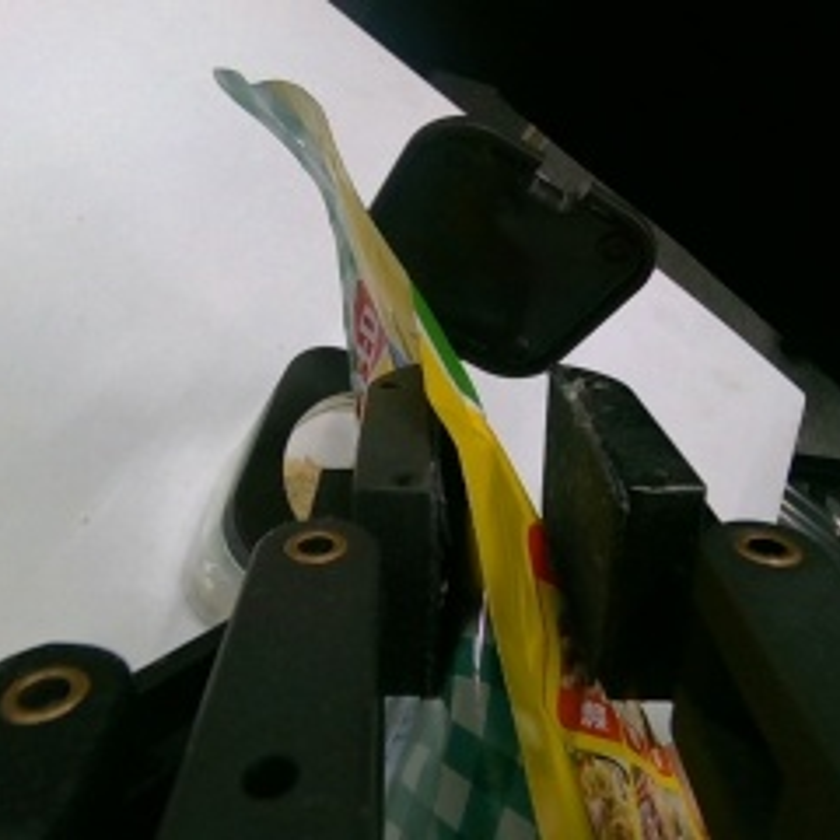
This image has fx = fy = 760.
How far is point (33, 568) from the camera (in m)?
0.247
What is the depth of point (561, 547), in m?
0.095
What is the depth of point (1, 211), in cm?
29.3
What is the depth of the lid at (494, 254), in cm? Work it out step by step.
True size ≈ 7.2 cm
Edges: (381, 187), (604, 319)
Apparent size = √((604 - 381)² + (319 - 187)²) = 259 px
Distance = focal length × true size / apparent size = 760 × 7.2 / 259 = 21.1 cm
